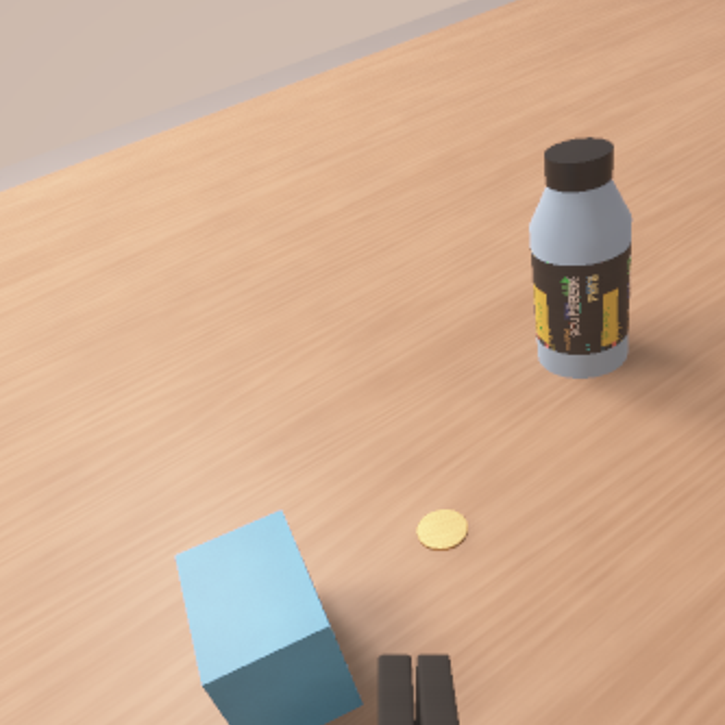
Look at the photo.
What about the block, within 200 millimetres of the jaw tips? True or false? true
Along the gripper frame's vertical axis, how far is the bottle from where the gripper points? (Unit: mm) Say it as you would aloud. sixty millimetres up
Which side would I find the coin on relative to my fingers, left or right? right
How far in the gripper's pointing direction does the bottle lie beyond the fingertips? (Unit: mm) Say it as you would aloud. two hundred twelve millimetres
